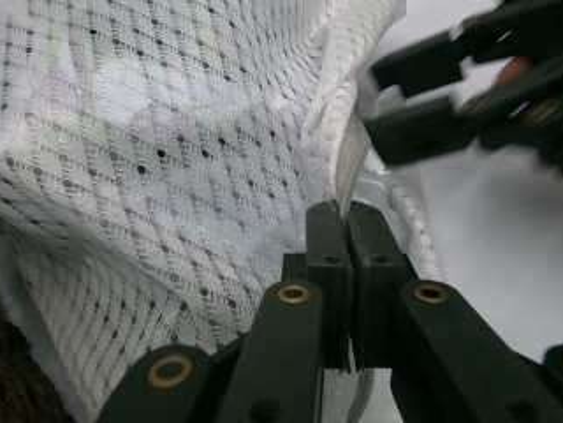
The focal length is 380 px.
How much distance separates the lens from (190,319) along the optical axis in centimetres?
11.6

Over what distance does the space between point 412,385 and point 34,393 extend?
114 mm

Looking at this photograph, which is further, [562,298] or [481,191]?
[481,191]

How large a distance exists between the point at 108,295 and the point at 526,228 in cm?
17.7

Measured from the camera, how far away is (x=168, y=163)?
11.4 cm

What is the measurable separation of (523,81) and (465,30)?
0.055m

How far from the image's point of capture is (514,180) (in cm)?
19.0

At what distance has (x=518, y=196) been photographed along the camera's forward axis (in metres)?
0.184

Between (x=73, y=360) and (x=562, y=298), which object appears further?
(x=562, y=298)

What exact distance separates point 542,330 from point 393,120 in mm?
102

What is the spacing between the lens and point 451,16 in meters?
0.287

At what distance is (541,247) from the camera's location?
167mm

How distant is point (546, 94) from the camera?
0.117m

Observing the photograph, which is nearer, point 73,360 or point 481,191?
point 73,360

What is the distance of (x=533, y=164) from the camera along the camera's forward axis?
19.6cm

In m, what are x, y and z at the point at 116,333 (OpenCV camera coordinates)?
(-0.050, 0.037, 0.118)

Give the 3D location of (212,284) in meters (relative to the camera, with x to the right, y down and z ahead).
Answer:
(-0.020, 0.022, 0.114)
